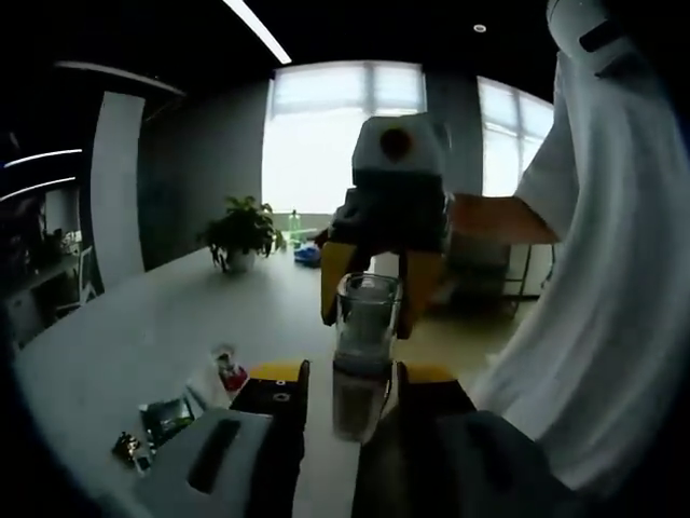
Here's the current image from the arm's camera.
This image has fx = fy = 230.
Pixel (313, 396) further away than pixel (179, 154)? Return a boolean.
Answer: false
In terms of depth, which comes first from the camera: pixel (459, 284) or pixel (369, 391)? Tell me briefly.
Answer: Of pixel (459, 284) and pixel (369, 391), the one in front from the camera's view is pixel (369, 391).
Distance of pixel (336, 136) from the lens in m? Tell me briefly.
Answer: From the viewpoint of this photo, pixel (336, 136) is 2.22 meters away.
Find the distance between pixel (215, 152) and the camera. In m, please. Tell me briefly.
Answer: Pixel (215, 152) sits 2.25 meters from the camera.
What depth does the camera see pixel (490, 285) at in m? Tell me briefly.
Answer: From the lens, pixel (490, 285) is about 2.31 meters away.
